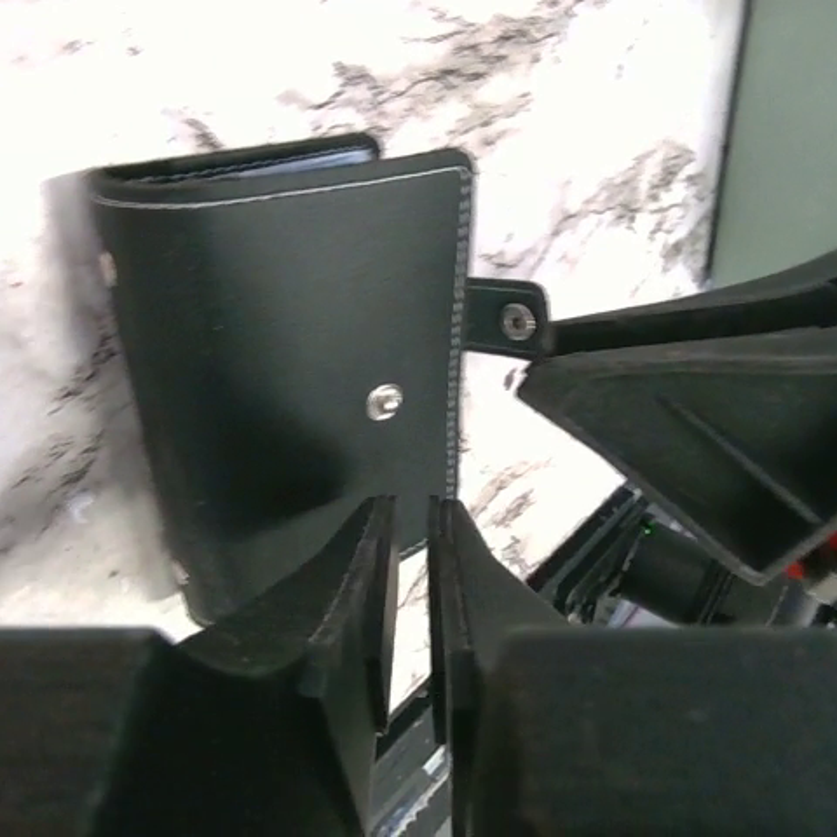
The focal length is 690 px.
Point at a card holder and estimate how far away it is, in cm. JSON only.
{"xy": [286, 279], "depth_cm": 13.2}
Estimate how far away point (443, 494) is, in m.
0.192
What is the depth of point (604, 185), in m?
0.280
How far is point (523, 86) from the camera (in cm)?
21.1
